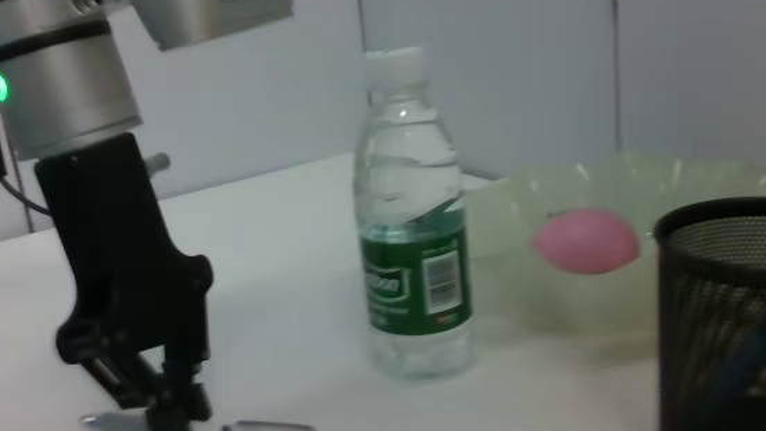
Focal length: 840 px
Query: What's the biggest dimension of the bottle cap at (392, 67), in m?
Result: 0.031 m.
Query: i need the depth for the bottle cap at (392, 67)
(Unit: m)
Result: 0.423 m.
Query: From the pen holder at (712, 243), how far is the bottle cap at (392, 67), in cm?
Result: 16.9 cm.
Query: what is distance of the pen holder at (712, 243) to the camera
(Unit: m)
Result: 0.368 m.
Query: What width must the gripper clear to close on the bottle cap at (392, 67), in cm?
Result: 1.7 cm.
